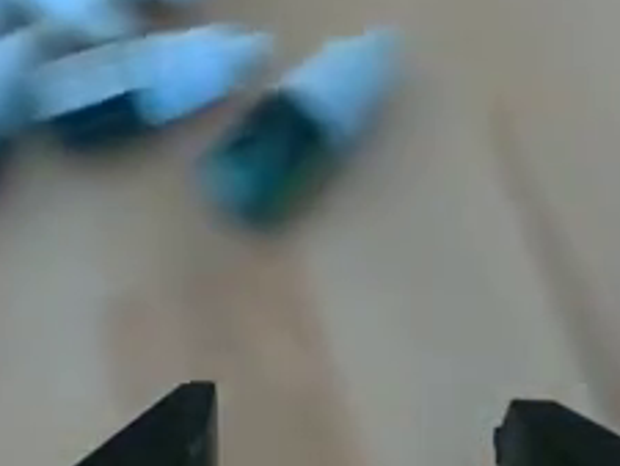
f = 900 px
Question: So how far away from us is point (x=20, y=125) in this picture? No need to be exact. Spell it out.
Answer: twenty centimetres

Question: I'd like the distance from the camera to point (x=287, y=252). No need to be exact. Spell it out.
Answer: eighteen centimetres

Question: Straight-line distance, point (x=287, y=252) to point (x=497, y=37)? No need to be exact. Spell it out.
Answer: seven centimetres

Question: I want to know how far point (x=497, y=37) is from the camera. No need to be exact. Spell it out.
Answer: twenty centimetres

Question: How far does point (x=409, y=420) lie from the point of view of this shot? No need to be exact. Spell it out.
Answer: seventeen centimetres

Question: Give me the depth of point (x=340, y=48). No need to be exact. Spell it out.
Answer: nineteen centimetres

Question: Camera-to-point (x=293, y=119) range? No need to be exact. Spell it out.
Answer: eighteen centimetres

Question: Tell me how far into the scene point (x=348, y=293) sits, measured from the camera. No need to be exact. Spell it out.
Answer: eighteen centimetres

